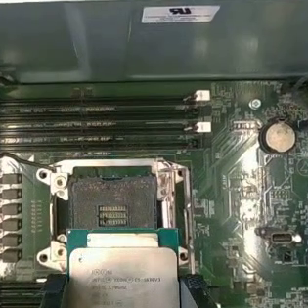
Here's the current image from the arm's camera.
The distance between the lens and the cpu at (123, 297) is 0.154 m.
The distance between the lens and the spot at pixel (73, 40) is 0.184 m.
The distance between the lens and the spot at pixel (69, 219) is 0.248 m.
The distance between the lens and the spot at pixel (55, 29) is 0.168 m.
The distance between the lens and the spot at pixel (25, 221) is 0.255 m.
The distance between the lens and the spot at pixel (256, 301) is 0.272 m.
